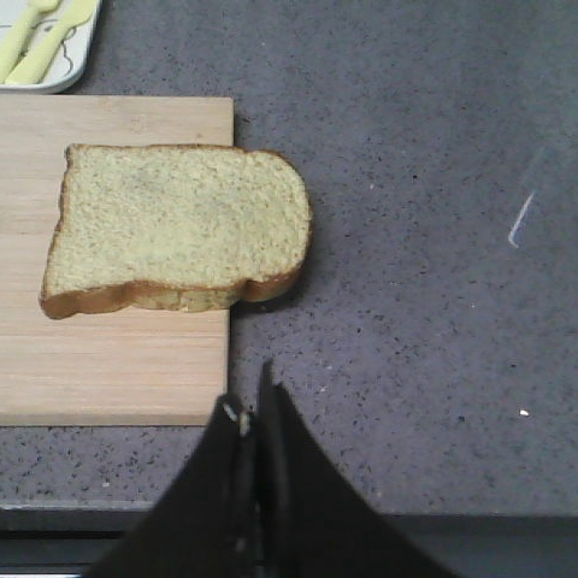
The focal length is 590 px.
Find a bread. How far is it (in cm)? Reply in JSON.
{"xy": [176, 230], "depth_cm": 32.0}
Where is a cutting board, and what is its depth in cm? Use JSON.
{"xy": [6, 253], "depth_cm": 33.0}
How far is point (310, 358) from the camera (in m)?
0.310
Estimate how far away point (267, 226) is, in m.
0.323
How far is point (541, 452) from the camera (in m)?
0.282
